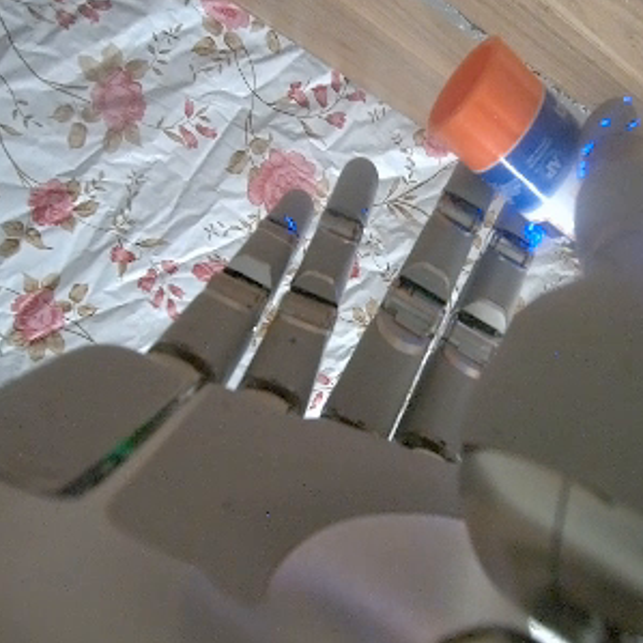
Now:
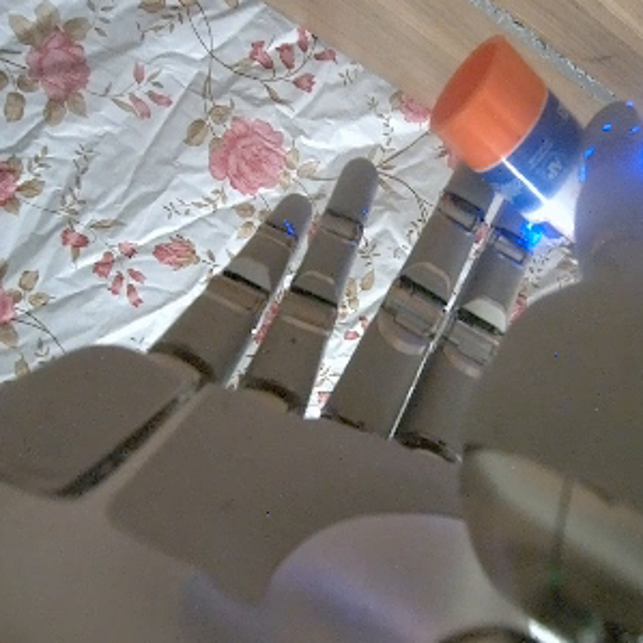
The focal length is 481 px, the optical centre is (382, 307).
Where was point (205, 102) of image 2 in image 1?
[246, 135]
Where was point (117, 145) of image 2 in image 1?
[165, 171]
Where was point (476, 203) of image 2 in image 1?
on the gripper
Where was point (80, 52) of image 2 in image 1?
[138, 89]
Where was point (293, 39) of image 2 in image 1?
[327, 81]
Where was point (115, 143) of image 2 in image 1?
[164, 169]
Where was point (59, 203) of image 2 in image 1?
[110, 222]
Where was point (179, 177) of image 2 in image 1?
[220, 202]
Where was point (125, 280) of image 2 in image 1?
[166, 295]
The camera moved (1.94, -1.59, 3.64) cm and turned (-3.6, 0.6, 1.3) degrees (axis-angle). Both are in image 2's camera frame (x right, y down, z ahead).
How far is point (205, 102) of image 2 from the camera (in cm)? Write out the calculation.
Match in image 1: (246, 135)
Lens distortion: small, but non-square pixels can throw off triangulation
Estimated depth ≈ 51.2 cm
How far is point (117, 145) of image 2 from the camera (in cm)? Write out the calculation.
Match in image 1: (165, 171)
Lens distortion: small, but non-square pixels can throw off triangulation
Estimated depth ≈ 49.8 cm
